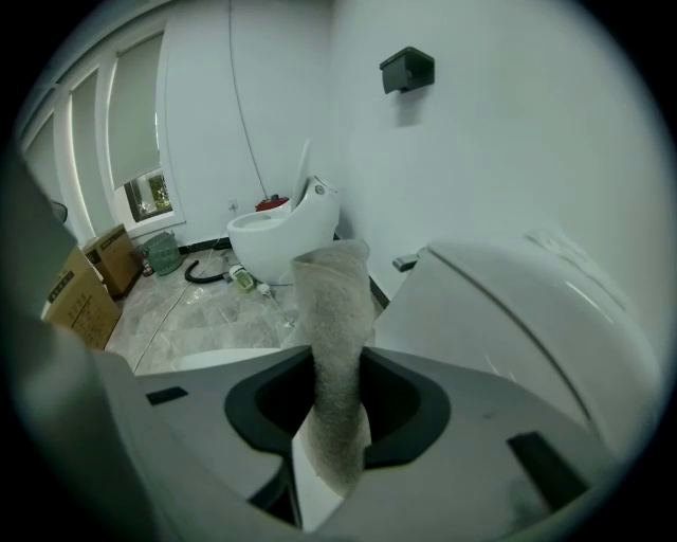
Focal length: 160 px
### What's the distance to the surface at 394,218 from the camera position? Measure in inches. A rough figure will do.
Close to 27 inches.

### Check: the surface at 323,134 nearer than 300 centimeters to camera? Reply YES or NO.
YES

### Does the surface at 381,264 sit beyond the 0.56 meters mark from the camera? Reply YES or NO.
YES

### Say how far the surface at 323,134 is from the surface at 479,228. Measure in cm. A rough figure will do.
Roughly 149 centimeters.

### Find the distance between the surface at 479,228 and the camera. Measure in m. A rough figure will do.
The surface at 479,228 sits about 0.34 meters away.

